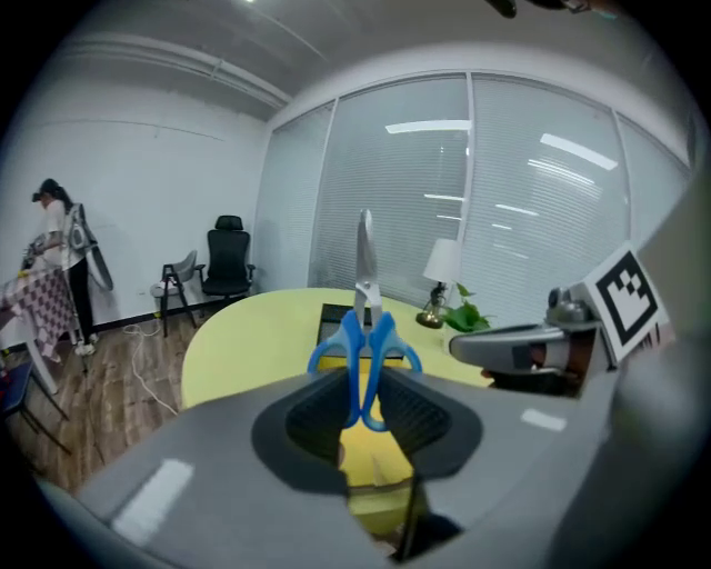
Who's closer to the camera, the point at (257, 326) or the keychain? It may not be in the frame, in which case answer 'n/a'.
n/a
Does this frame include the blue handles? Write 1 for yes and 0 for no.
1
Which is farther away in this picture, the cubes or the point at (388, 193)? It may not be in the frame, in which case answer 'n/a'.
n/a
